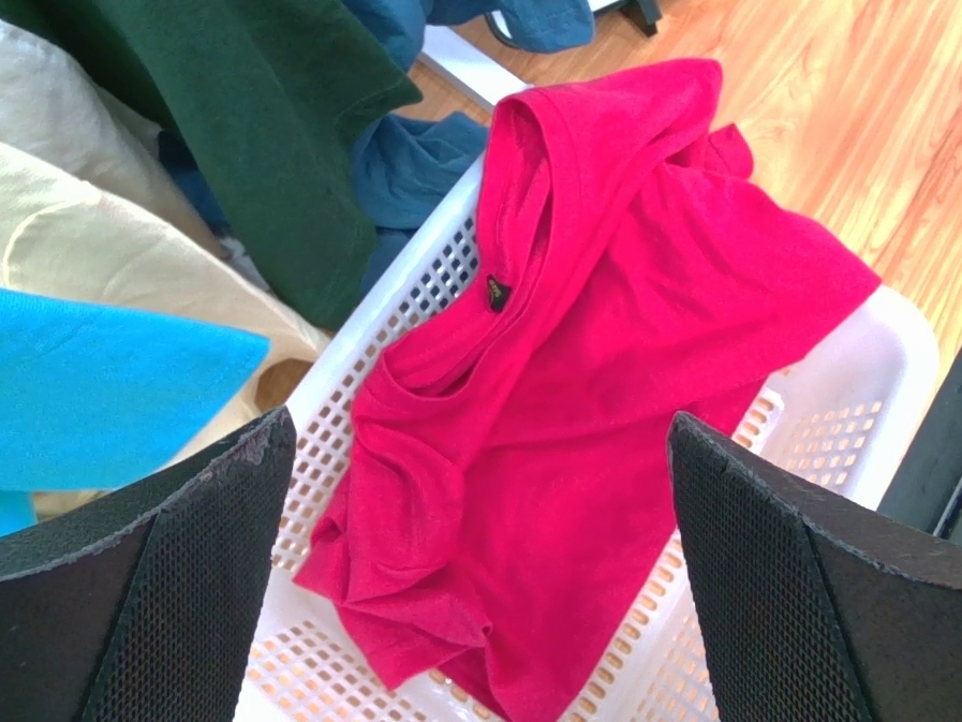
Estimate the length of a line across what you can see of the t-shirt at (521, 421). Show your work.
Real size ≈ 42.5 cm
Edge pixels: (357, 643), (737, 130)
Apparent size = √((737 − 357)² + (643 − 130)²) = 638 px
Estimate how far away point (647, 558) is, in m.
0.405
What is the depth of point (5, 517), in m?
0.354
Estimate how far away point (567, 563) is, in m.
0.407
